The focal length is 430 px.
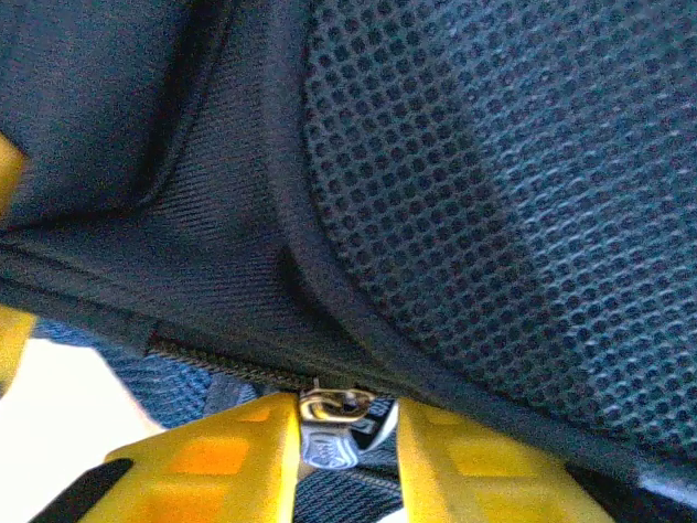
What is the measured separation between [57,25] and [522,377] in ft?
0.297

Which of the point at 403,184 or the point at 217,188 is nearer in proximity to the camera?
the point at 403,184

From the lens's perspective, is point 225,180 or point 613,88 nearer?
point 613,88

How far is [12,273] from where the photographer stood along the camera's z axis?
0.070 meters

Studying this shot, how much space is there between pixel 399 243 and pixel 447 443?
33 mm

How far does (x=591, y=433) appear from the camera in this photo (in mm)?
65

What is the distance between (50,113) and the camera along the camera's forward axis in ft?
0.230

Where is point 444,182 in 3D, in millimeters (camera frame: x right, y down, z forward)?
(14, -12, 64)

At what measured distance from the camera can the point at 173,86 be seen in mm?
85

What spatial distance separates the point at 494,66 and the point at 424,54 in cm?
1.0

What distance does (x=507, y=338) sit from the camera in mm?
66

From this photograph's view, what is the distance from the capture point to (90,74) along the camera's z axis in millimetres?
72

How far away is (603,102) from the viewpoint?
62 mm

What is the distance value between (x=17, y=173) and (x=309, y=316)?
53mm

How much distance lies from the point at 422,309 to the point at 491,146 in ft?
0.087

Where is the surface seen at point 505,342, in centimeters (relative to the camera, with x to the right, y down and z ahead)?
(2.4, 1.2, 6.6)

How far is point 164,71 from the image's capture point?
82 millimetres

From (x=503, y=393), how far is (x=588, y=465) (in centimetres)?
1.5

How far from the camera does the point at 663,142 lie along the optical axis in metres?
0.061

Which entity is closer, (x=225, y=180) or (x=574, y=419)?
(x=574, y=419)

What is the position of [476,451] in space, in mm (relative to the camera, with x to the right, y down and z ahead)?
(21, 31, 70)
